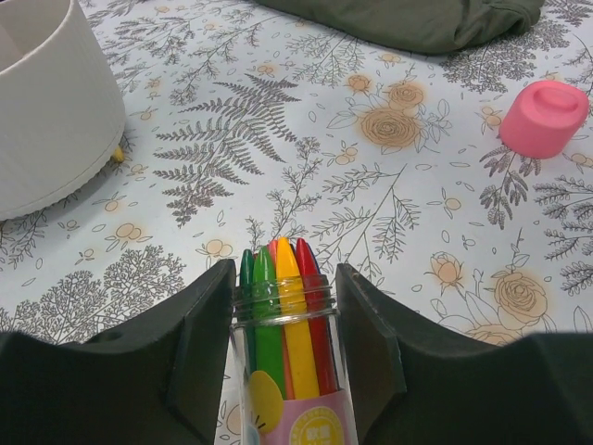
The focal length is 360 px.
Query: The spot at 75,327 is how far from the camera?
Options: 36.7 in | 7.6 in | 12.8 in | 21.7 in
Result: 7.6 in
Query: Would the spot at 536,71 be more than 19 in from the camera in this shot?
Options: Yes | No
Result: No
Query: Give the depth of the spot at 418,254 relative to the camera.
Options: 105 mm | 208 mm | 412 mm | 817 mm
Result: 208 mm
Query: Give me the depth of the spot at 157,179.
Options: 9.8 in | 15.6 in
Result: 9.8 in
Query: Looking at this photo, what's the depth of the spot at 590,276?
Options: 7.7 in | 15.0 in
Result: 7.7 in
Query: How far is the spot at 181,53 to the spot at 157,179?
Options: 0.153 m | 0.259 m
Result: 0.153 m
